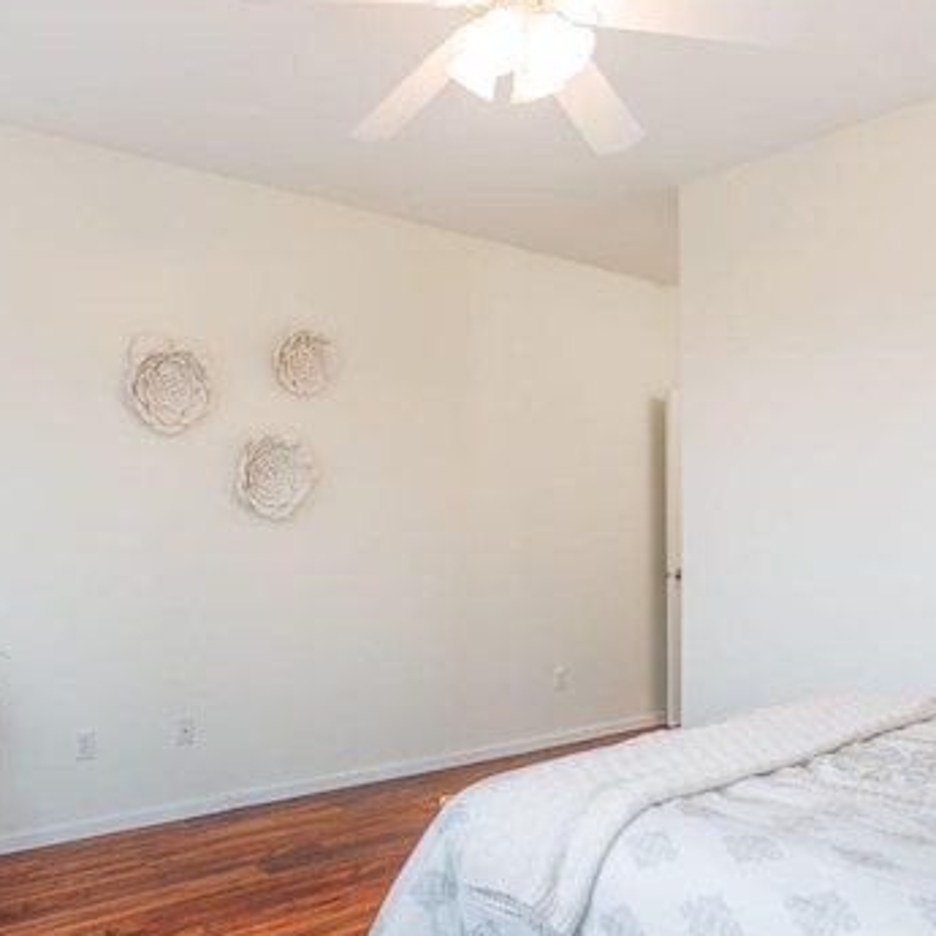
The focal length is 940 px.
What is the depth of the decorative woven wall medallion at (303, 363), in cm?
400.4
